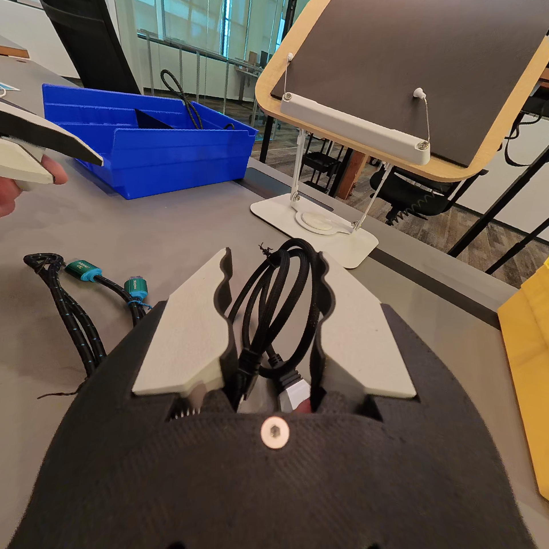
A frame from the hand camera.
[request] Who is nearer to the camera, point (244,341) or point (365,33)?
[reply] point (244,341)
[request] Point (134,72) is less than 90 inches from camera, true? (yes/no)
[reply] no
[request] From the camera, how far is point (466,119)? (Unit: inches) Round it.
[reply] about 11 inches
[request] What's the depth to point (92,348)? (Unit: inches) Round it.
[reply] about 7 inches
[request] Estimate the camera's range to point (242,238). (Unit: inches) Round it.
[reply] about 14 inches
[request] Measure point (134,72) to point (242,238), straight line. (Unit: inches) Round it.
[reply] about 220 inches
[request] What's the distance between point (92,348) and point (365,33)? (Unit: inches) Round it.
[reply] about 20 inches
